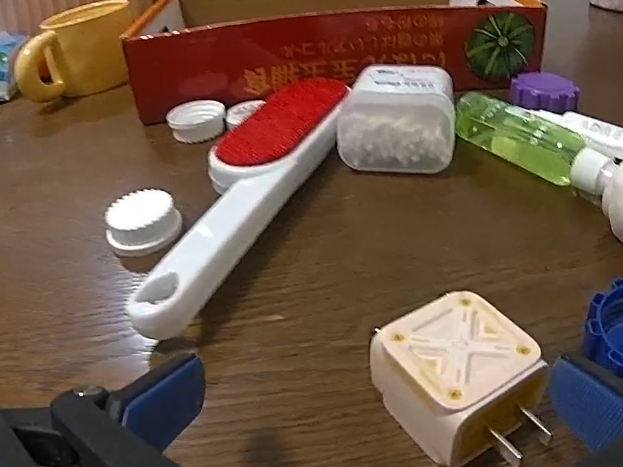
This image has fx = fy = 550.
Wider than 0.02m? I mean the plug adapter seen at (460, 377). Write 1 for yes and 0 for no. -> 1
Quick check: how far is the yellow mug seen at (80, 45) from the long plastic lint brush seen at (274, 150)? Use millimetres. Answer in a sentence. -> The distance from the yellow mug seen at (80, 45) to the long plastic lint brush seen at (274, 150) is 301mm.
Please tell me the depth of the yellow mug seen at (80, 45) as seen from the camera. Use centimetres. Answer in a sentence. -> In camera coordinates, the yellow mug seen at (80, 45) has a depth of 43.6cm.
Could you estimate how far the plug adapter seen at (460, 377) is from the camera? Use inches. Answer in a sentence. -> From the lens, the plug adapter seen at (460, 377) is about 5.9in away.
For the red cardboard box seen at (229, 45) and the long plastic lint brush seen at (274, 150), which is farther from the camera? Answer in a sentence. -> Of the red cardboard box seen at (229, 45) and the long plastic lint brush seen at (274, 150), the one farther from the camera is the red cardboard box.
